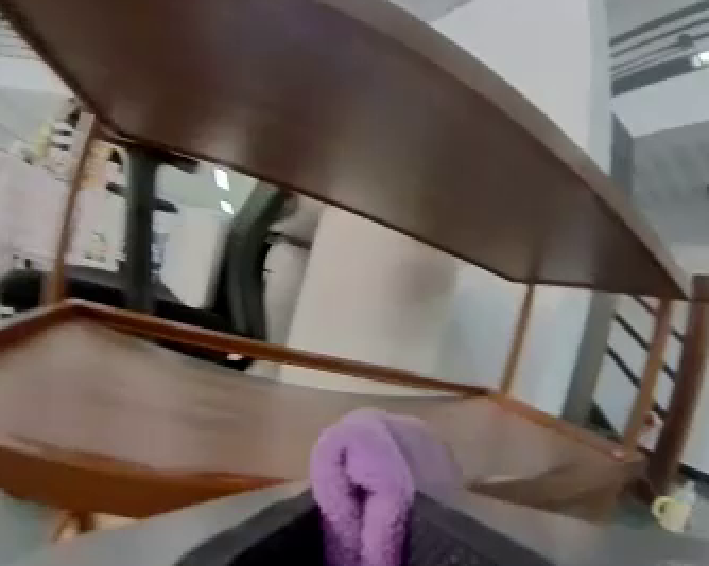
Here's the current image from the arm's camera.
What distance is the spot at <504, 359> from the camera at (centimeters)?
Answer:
71.1 cm.
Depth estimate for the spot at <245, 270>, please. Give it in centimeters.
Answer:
62.4 cm or so.
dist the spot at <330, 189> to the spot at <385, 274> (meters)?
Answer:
Approximately 0.184 m.
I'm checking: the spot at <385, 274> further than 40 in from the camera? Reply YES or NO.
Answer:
NO.
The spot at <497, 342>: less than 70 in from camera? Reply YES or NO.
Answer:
YES.
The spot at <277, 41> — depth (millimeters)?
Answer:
138 mm, roughly.
